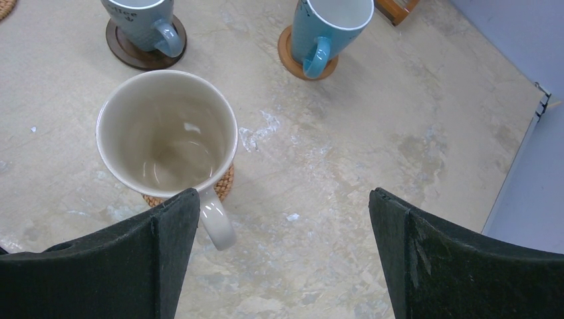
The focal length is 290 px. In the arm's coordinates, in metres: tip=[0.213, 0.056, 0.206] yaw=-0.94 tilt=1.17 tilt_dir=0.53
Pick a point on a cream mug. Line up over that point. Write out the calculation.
Cream mug: pixel (167, 123)
Spot straight below the gripper: (244, 220)
Gap right in the image ≈ -0.082 m
Gap up in the image ≈ 0.080 m
Image right, in the arm's axes = (cos(yaw), sin(yaw)) = (cos(-0.94), sin(-0.94)) = (0.590, -0.808)
Image up, in the arm's axes = (-sin(yaw), cos(yaw)) = (0.808, 0.590)
Move = gap right · image right + gap up · image up = -0.082 · (0.590, -0.808) + 0.080 · (0.808, 0.590) = (0.016, 0.113) m
Target = tip + move = (0.213, 0.056) + (0.016, 0.113) = (0.229, 0.169) m
Distance to move = √(0.016² + 0.113²) = 0.114 m
Lined up already (within 0.02 m)? 0.114 ≥ 0.02, so no
